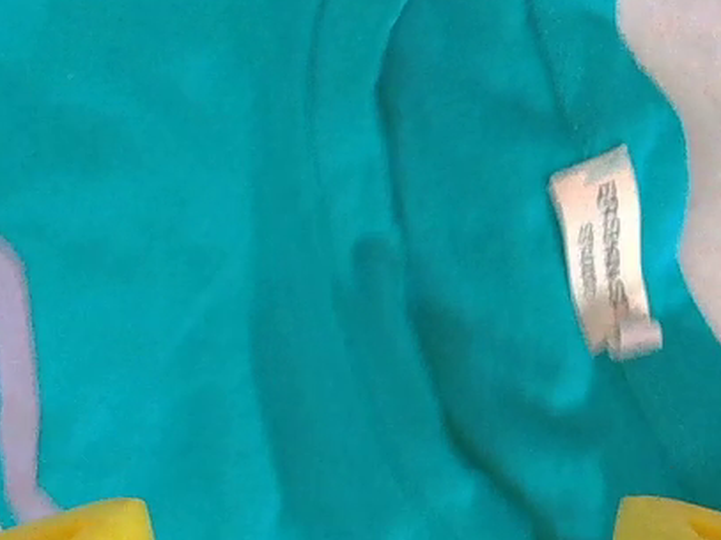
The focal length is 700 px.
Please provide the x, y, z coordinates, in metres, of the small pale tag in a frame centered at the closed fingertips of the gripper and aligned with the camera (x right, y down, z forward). (0.042, -0.051, 0.041)
